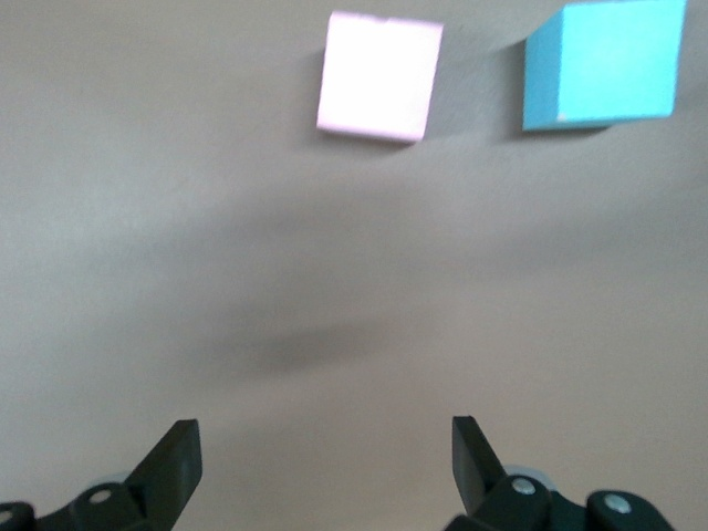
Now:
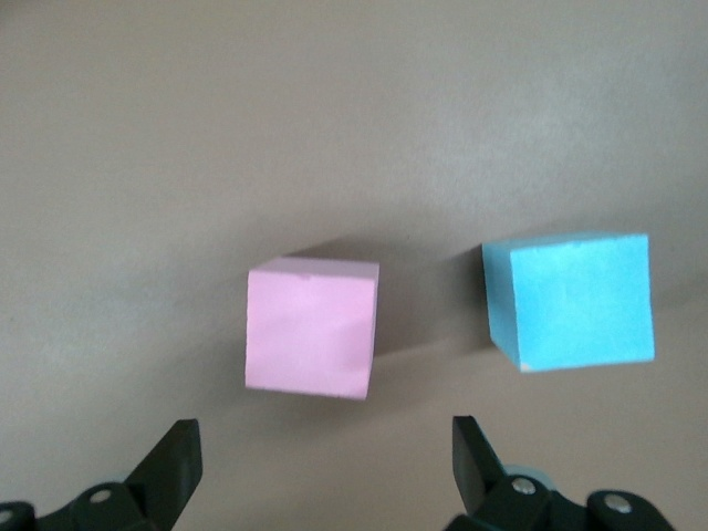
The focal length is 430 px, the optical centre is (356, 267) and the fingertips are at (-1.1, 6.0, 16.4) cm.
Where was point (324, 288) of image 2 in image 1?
[398, 31]
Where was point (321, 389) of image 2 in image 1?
[385, 129]
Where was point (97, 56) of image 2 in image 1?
out of view
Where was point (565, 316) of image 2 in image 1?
[602, 70]
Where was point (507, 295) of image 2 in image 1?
[551, 56]
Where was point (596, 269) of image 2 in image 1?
[636, 28]
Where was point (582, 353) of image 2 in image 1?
[612, 106]
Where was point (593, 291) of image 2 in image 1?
[630, 48]
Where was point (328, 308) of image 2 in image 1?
[399, 51]
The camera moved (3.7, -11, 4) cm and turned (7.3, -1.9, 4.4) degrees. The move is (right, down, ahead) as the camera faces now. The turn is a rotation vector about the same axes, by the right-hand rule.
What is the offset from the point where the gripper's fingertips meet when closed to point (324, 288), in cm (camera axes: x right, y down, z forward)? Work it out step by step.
In image 1: (398, 31)
Lens distortion: small
With the camera's turn undone = (398, 31) rotated by (-7.3, 1.9, -4.4) degrees = (394, 95)
Disparity in y = 95 - 288 = -193 px
Pixels from centre = 95 - 267 = -172 px
Depth = (focal length * move down - pixels from centre * move ahead) / disparity = (430 * (-11) - (-172) * 4) / (-193) = (-4730 - (-688)) / (-193) = -4042 / (-193) = 20.9 cm
Right of the camera = (x - centre x) * depth / focal length = (324 - 356) * 20.9 / 430 = -1.6 cm
Down from the camera = (y - centre y) * depth / focal length = (288 - 267) * 20.9 / 430 = 1.0 cm
From the fingertips = (right, down, depth) - fingertips = (-1.6, 1.0, 20.9) - (-1.1, 6.0, 16.4) = (-0.5, -5.0, 4.5) cm
Between the fingers? no
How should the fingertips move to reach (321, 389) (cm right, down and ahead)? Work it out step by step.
In image 1: (385, 129)
Lens distortion: small
With the camera's turn undone = (385, 129) rotated by (-7.3, 1.9, -4.4) degrees = (390, 185)
Disparity in y = 185 - 389 = -204 px
Pixels from centre = 185 - 267 = -82 px
Depth = (focal length * move down - pixels from centre * move ahead) / disparity = (430 * (-11) - (-82) * 4) / (-204) = (-4730 - (-328)) / (-204) = -4402 / (-204) = 21.6 cm
Right of the camera = (x - centre x) * depth / focal length = (321 - 356) * 21.6 / 430 = -1.8 cm
Down from the camera = (y - centre y) * depth / focal length = (389 - 267) * 21.6 / 430 = 6.1 cm
From the fingertips = (right, down, depth) - fingertips = (-1.8, 6.1, 21.6) - (-1.1, 6.0, 16.4) = (-0.7, 0.1, 5.2) cm
Between the fingers? no
